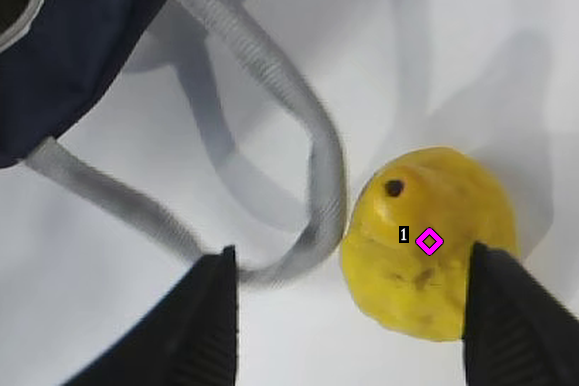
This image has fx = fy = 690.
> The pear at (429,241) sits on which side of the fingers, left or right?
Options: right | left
right
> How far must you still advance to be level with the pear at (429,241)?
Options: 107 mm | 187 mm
107 mm
